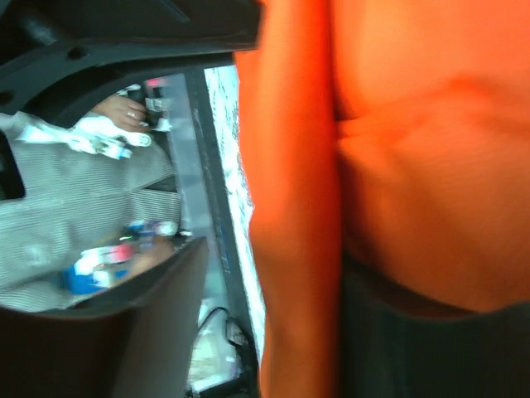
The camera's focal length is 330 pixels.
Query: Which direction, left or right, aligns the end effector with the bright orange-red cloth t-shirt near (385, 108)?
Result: right
